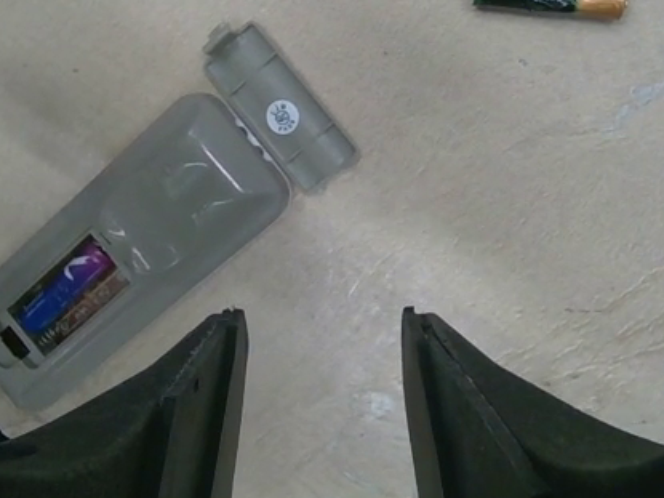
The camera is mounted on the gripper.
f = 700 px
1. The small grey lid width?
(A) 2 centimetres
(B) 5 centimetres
A
